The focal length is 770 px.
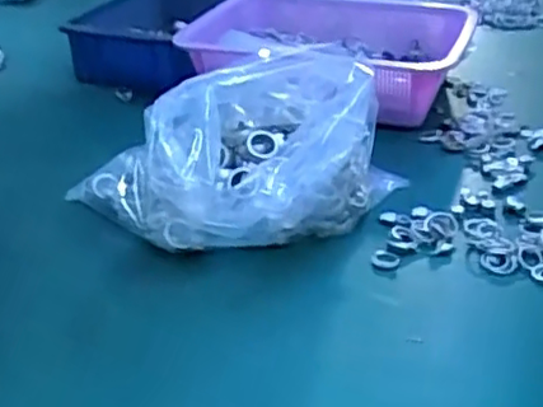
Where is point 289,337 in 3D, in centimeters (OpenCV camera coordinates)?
(1.2, 9.0, 51.7)

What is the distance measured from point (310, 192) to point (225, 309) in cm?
12.2

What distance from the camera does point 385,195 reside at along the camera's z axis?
0.678m

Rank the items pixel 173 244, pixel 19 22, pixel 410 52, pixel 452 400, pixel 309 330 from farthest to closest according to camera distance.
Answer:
pixel 19 22
pixel 410 52
pixel 173 244
pixel 309 330
pixel 452 400

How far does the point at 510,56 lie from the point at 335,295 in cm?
54.5

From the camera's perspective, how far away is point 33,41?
1047 millimetres

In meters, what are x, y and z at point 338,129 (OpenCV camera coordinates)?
(0.054, -0.059, 0.612)

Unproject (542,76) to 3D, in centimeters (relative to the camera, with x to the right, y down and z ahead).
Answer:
(32.2, -15.0, 91.3)

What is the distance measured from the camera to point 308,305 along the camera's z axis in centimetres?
54.6

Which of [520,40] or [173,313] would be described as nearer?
[173,313]

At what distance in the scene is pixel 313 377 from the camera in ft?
1.611

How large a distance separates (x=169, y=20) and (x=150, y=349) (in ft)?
2.249

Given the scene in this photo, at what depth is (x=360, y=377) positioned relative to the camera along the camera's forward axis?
49.1 centimetres

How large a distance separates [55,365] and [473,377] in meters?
0.271

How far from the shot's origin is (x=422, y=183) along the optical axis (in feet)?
2.297

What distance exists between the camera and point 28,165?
0.784m

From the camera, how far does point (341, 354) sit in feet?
1.664

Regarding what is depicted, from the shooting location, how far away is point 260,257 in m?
0.594

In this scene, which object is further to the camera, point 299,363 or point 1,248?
point 1,248

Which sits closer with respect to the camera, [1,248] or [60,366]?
[60,366]

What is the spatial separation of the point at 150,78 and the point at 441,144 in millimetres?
345

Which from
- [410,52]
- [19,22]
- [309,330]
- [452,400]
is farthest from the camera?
[19,22]

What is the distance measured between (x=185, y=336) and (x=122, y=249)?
5.35 inches
